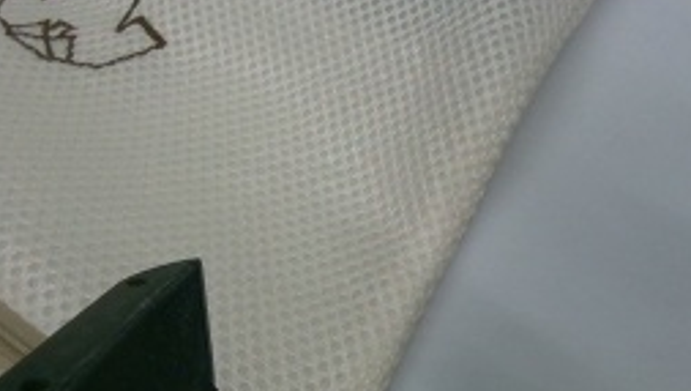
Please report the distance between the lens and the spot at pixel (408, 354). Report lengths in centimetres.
Approximately 15.2 cm

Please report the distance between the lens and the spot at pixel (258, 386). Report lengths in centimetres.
Approximately 14.5 cm

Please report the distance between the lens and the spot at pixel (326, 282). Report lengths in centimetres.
Approximately 16.0 cm

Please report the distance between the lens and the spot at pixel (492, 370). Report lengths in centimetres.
Approximately 14.7 cm

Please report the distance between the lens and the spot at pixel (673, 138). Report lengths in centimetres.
Approximately 17.4 cm

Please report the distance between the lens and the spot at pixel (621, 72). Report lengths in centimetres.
Approximately 18.7 cm

